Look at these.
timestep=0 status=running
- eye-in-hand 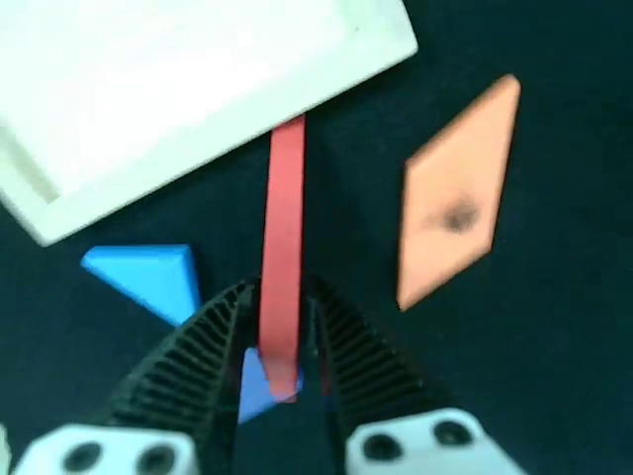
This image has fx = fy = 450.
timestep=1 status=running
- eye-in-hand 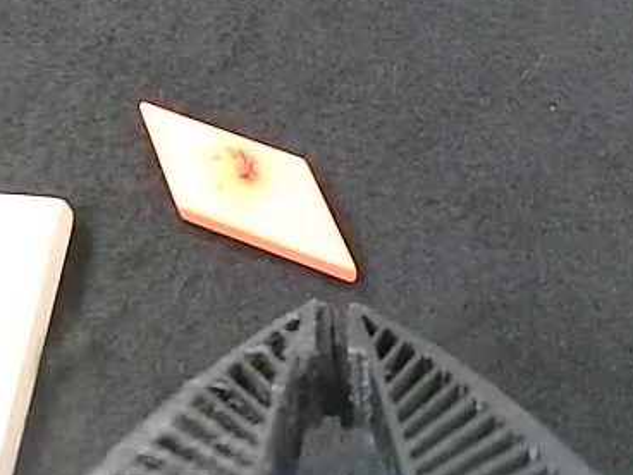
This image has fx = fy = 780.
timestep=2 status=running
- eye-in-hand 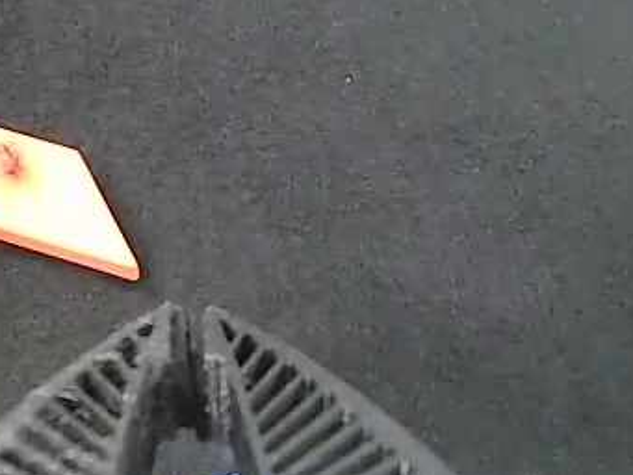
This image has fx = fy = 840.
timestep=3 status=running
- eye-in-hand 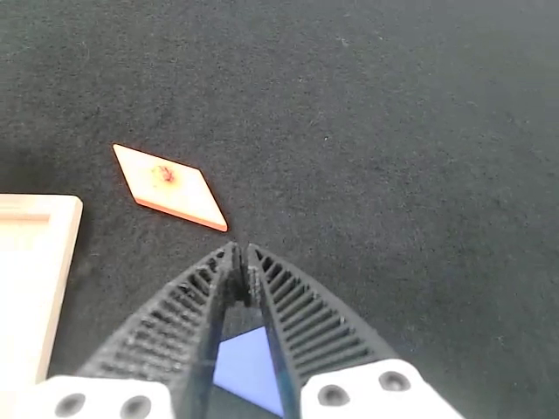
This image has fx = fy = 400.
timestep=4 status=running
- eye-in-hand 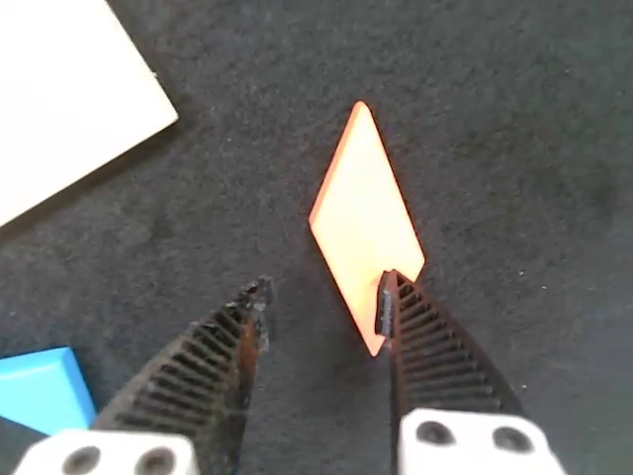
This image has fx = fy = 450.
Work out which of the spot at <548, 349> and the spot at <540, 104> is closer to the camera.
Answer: spot at <540, 104>
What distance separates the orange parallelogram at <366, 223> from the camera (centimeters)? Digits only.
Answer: 13.2
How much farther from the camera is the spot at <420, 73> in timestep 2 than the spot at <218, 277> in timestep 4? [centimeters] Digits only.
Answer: 10.3
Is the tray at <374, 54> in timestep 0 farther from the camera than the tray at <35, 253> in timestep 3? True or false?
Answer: false
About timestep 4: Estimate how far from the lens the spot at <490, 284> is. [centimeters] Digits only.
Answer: 15.1
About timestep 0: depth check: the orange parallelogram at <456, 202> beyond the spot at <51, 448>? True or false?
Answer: true
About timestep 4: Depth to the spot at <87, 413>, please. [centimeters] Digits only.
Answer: 13.7
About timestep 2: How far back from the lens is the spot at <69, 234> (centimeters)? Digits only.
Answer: 19.1
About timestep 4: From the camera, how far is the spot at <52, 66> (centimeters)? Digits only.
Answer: 10.4
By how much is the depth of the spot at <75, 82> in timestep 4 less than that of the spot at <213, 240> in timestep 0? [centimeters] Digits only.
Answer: 5.1
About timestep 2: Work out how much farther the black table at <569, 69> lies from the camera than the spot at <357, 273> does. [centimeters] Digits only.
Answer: 3.9
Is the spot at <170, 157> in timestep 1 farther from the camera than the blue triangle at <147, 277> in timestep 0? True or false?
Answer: true
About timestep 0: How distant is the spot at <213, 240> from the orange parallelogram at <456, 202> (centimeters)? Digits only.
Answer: 8.2
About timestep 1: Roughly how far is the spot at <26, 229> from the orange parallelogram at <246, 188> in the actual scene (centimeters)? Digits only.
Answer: 5.4
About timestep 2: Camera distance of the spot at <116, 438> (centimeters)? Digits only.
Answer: 10.3
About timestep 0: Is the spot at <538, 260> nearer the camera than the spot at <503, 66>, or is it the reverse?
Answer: spot at <503, 66>
